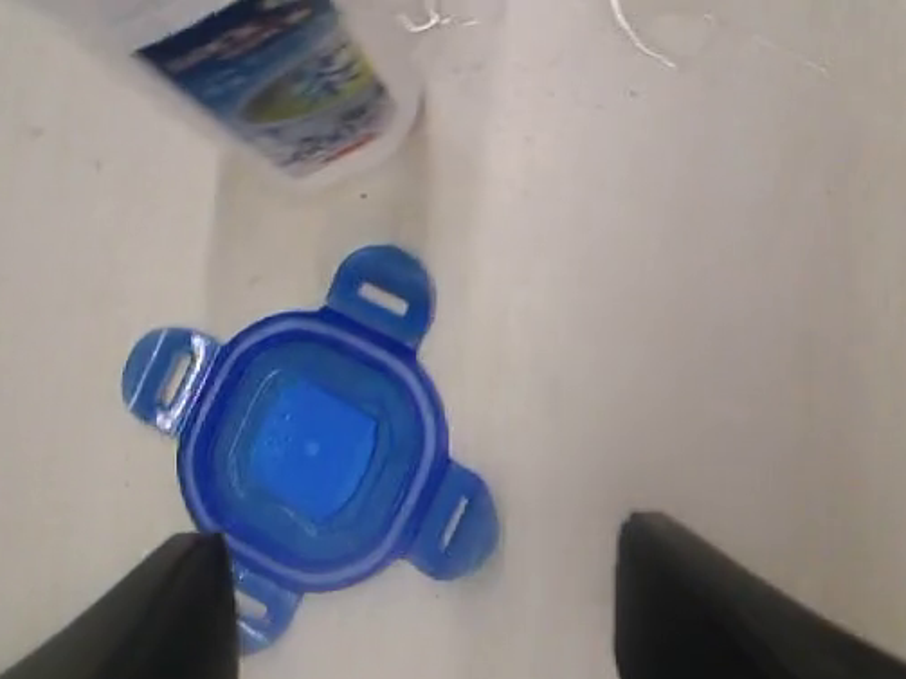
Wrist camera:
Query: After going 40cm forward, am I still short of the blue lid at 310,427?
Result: no
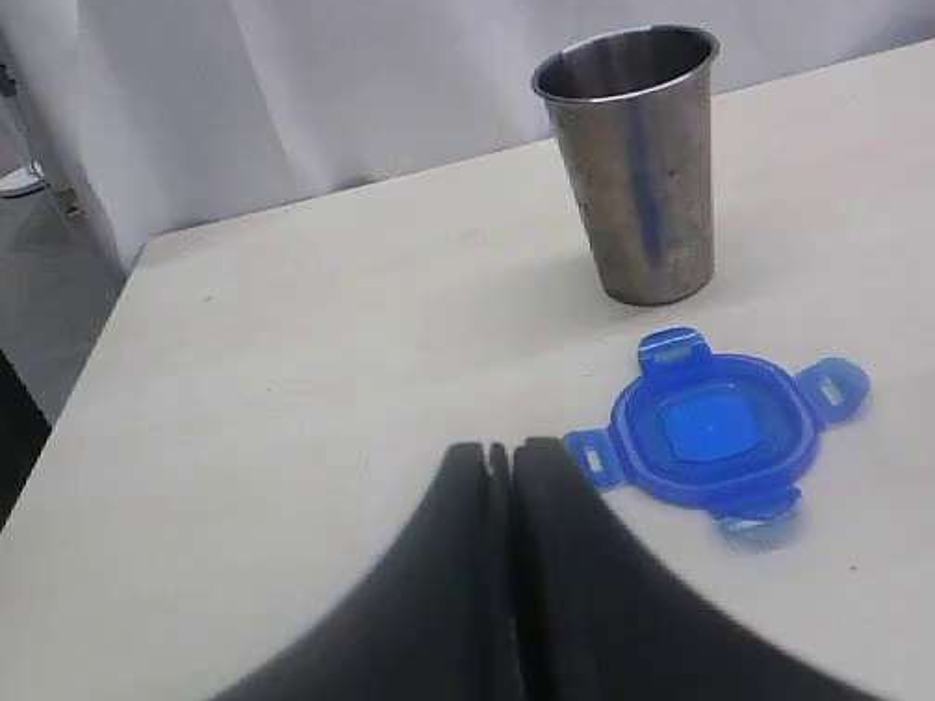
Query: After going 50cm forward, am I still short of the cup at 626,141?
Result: no
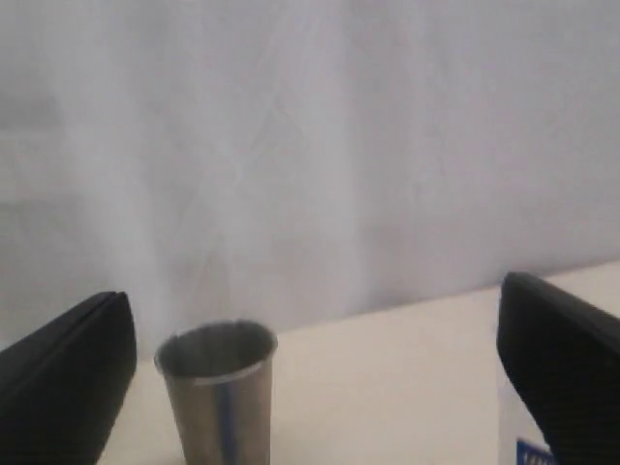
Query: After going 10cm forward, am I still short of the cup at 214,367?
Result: yes
